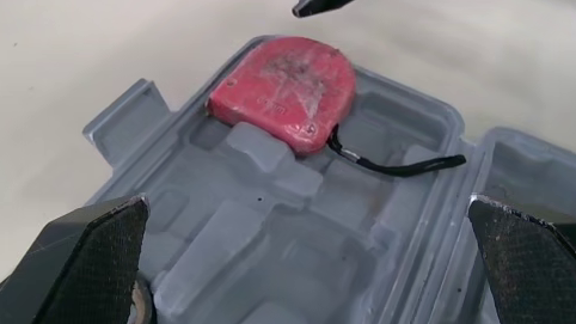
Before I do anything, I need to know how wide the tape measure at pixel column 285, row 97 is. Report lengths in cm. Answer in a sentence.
From the image, the width of the tape measure at pixel column 285, row 97 is estimated at 6.0 centimeters.
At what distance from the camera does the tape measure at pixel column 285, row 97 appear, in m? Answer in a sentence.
In camera coordinates, the tape measure at pixel column 285, row 97 has a depth of 0.224 meters.
